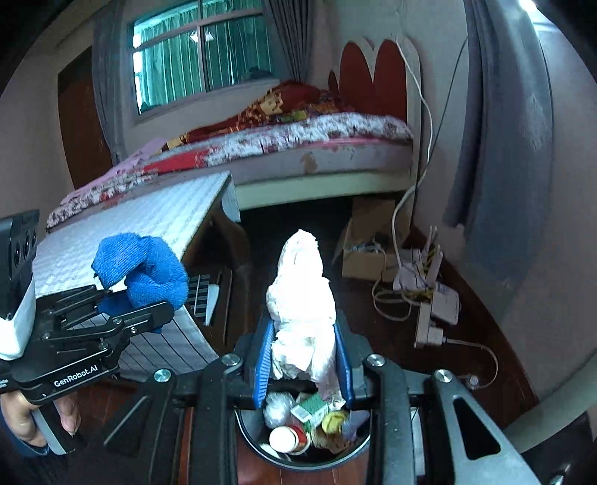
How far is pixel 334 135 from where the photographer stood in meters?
0.747

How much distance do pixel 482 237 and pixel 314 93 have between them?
56.14 inches

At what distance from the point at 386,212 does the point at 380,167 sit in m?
0.213

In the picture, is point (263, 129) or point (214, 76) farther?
point (214, 76)

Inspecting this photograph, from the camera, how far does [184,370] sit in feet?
1.251

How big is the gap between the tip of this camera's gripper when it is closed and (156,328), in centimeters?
10.8

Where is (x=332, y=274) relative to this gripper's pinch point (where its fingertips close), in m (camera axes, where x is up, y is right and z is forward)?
(-0.032, 0.124, 0.755)

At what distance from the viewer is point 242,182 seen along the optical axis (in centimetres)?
77.4

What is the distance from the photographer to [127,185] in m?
0.696

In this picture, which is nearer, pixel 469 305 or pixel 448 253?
pixel 469 305

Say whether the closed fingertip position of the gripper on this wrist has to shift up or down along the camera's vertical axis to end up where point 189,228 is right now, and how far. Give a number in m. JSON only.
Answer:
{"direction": "up", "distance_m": 0.085}

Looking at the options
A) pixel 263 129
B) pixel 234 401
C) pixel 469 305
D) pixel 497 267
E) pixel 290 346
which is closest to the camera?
pixel 234 401

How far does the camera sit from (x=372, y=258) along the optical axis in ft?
2.567

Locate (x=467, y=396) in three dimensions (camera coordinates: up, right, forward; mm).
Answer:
(-45, 54, 48)

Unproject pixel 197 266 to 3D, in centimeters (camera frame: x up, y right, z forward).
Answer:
(-4.0, -42.2, 87.0)

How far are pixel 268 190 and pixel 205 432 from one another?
0.830m

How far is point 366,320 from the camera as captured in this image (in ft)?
2.263

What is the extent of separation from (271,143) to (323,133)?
0.630 feet

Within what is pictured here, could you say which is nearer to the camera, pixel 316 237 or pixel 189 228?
pixel 189 228

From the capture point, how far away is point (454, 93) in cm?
47.3

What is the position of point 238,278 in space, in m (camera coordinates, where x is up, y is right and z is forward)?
(-0.077, -0.219, 0.794)

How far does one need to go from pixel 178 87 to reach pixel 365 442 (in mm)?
2717

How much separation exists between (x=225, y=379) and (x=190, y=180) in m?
0.822

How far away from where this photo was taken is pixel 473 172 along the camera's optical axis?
0.394m

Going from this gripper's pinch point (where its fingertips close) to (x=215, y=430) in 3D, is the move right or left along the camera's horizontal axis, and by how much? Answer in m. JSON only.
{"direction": "left", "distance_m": 0.023}

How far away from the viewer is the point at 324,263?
0.936 m

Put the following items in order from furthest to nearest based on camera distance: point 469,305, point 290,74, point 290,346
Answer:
point 290,74
point 469,305
point 290,346
